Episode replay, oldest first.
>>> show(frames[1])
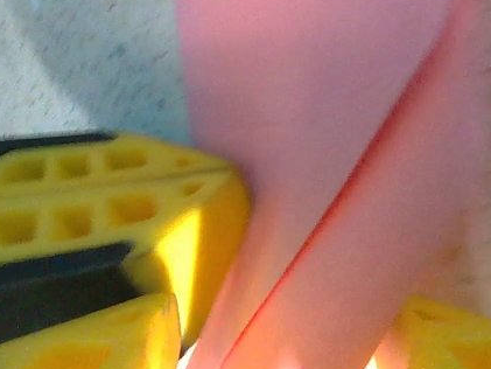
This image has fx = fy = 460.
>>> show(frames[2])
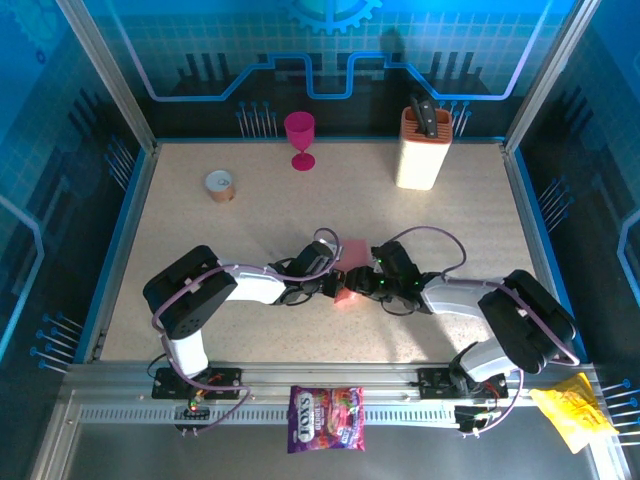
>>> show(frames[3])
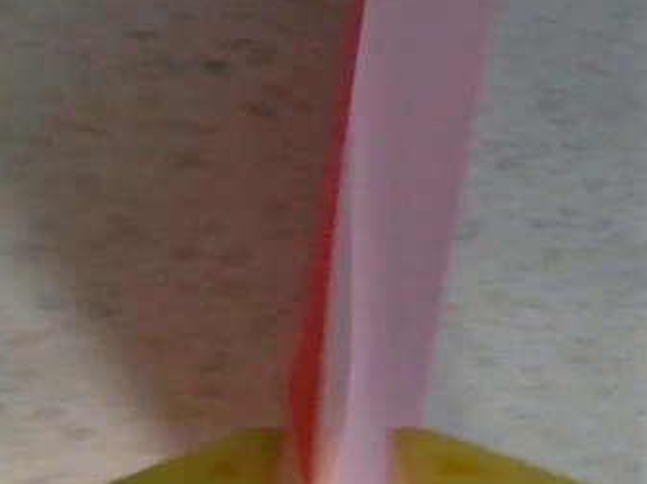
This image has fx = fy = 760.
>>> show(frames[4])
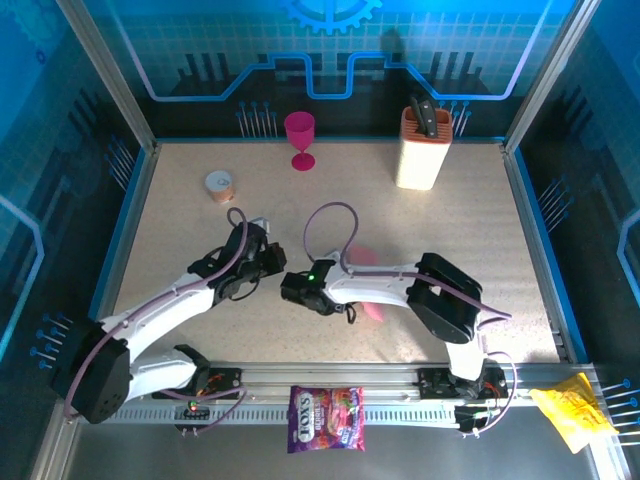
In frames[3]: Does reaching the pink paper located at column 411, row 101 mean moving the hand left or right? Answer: right
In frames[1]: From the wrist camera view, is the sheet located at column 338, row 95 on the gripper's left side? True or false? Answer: false
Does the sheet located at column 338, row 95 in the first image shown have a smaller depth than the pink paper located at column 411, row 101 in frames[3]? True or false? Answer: true
